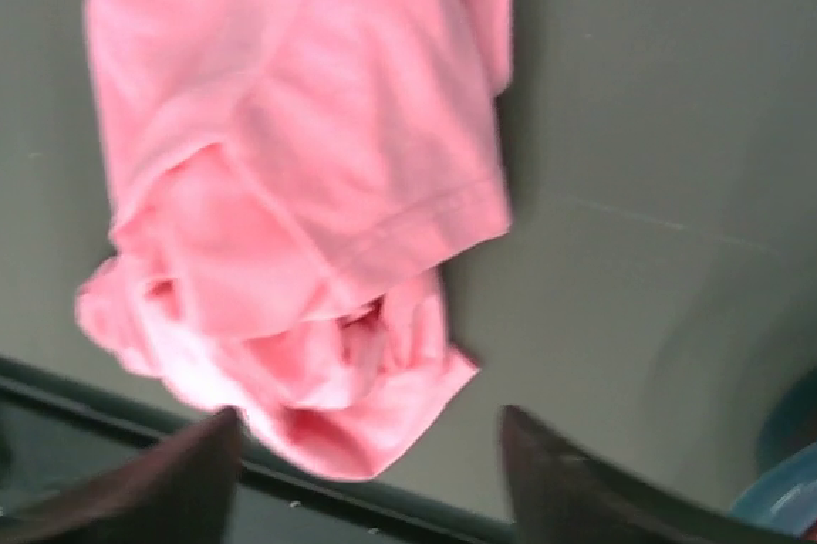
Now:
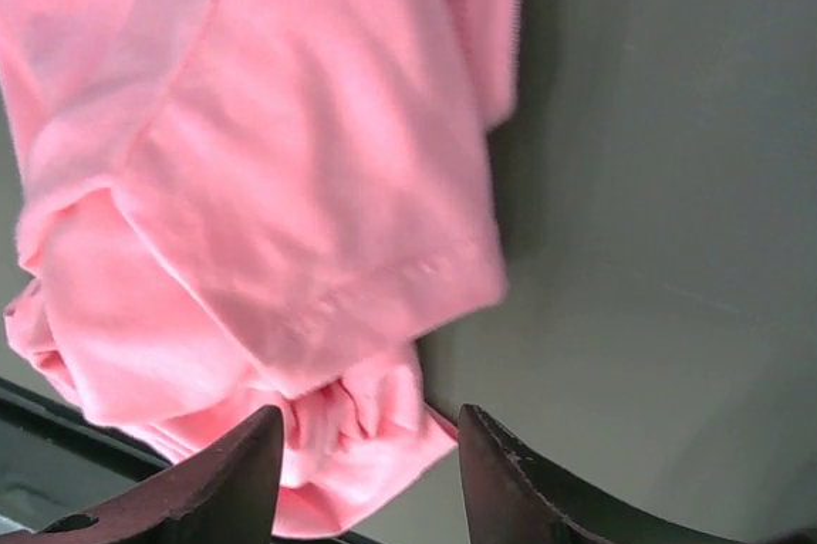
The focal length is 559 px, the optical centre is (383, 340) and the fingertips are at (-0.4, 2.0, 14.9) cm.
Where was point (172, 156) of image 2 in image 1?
[269, 116]
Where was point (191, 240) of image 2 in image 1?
[282, 179]
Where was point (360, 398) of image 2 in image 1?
[396, 328]
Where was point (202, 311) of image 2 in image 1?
[288, 237]
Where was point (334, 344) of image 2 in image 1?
[387, 263]
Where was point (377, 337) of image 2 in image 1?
[417, 259]
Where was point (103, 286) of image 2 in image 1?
[209, 221]
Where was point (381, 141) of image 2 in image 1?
[421, 103]
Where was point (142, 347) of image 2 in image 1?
[238, 269]
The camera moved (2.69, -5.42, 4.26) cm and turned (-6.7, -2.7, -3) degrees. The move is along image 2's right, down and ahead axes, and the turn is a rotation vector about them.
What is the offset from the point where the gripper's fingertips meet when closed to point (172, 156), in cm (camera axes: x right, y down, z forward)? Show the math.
Match in image 1: (269, 116)
Lens distortion: small
Corrected for the turn = (269, 116) rotated by (6.7, 2.7, 3) degrees = (305, 33)
Disparity in x = 305 - 172 = 133 px
Pixels from centre = 305 - 383 = -78 px
Depth = (focal length · move right - pixels from centre · move ahead) / disparity = (559 · 2.69 - (-78) · 4.26) / 133 = (1503.71 - (-332.28)) / 133 = 1835.99 / 133 = 13.8 cm
Right of the camera = (x - centre x) · depth / focal length = (172 - 383) · 13.8 / 559 = -5.2 cm
Down from the camera = (y - centre y) · depth / focal length = (156 - 340) · 13.8 / 559 = -4.5 cm
Offset = (right, down, depth) - fingertips = (-5.2, -4.5, 13.8) - (-0.4, 2.0, 14.9) = (-4.8, -6.5, -1.1) cm
Would closing now pinch that exact spot? no
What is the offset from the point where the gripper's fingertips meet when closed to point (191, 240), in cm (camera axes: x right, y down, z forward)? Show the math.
Match in image 1: (282, 179)
Lens distortion: small
Corrected for the turn = (282, 179) rotated by (6.7, 2.7, 3) degrees = (316, 102)
Disparity in y = 102 - 240 = -138 px
Pixels from centre = 102 - 340 = -238 px
Depth = (focal length · move down - pixels from centre · move ahead) / disparity = (559 · (-5.42) - (-238) · 4.26) / (-138) = (-3029.78 - (-1013.88)) / (-138) = -2015.9 / (-138) = 14.6 cm
Right of the camera = (x - centre x) · depth / focal length = (191 - 383) · 14.6 / 559 = -5.0 cm
Down from the camera = (y - centre y) · depth / focal length = (240 - 340) · 14.6 / 559 = -2.6 cm
Offset = (right, down, depth) - fingertips = (-5.0, -2.6, 14.6) - (-0.4, 2.0, 14.9) = (-4.6, -4.6, -0.3) cm
Would closing now pinch that exact spot? no
